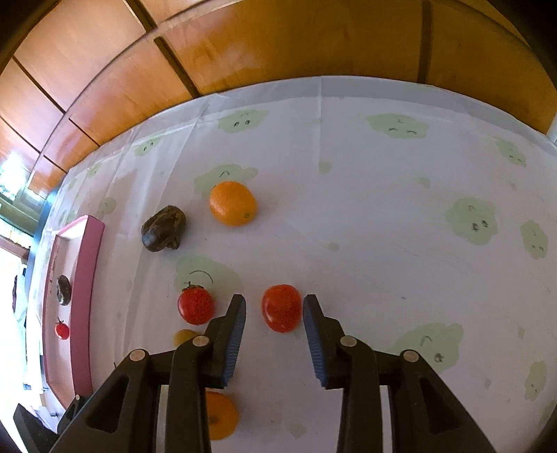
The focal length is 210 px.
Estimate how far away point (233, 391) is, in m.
0.128
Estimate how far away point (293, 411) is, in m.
0.113
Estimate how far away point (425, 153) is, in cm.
15.2
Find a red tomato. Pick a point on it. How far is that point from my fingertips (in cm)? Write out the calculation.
Where the fingertips would meet: pixel (276, 302), depth ~ 12.9 cm
Red tomato: pixel (281, 307), depth ~ 12.5 cm
Forward = object depth - fingertip depth = 12.5 - 12.9 = -0.4 cm
Right of the fingertips ~ 0.3 cm
Down from the fingertips ~ 0.2 cm
Distance = sqrt(forward**2 + right**2 + down**2) = sqrt((-0.4)**2 + 0.3**2 + 0.2**2) = 0.5 cm
